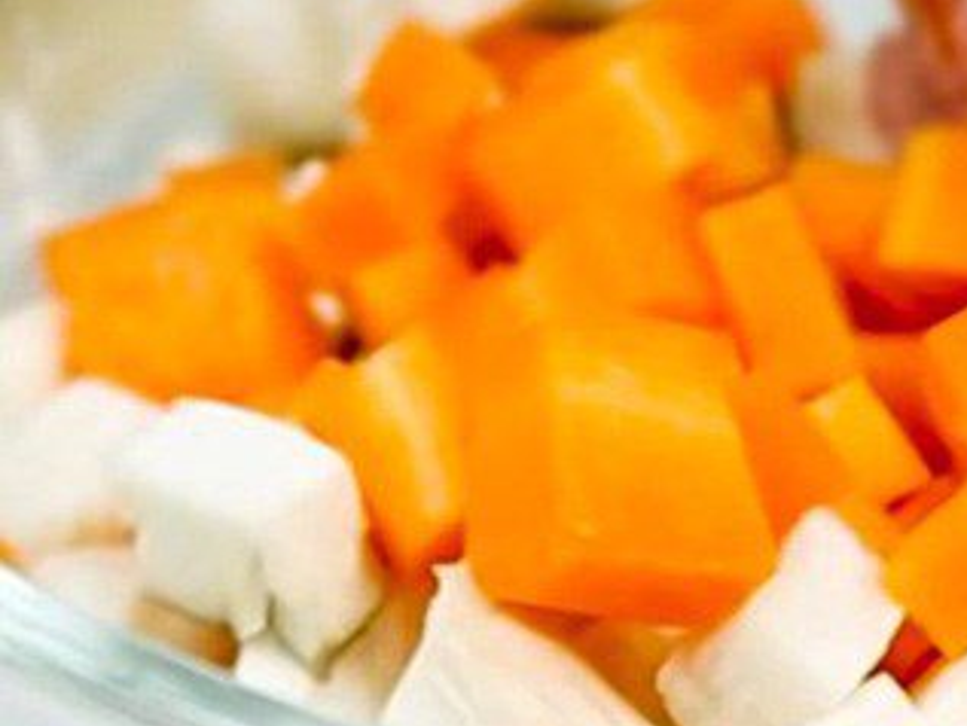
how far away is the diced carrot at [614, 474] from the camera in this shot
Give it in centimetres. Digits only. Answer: 32.2
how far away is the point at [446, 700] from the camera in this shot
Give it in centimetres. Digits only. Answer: 32.1
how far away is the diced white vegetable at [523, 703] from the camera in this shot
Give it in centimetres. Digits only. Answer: 32.1
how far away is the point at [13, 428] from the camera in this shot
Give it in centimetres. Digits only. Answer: 35.3
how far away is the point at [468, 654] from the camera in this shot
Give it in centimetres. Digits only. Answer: 32.2
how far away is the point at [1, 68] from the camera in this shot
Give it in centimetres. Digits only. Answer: 38.7
